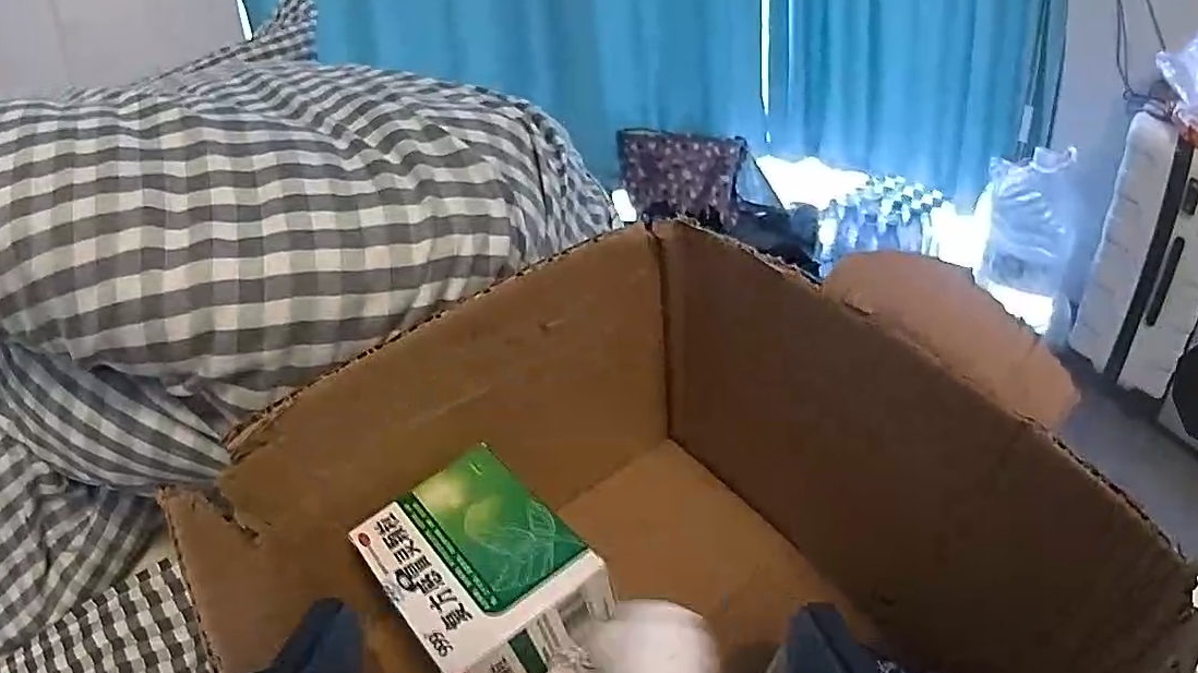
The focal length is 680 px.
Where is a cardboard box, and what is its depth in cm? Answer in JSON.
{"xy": [498, 589], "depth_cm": 25.4}
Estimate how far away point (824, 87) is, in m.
1.89
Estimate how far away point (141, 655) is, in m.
0.34
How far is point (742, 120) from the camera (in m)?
2.03
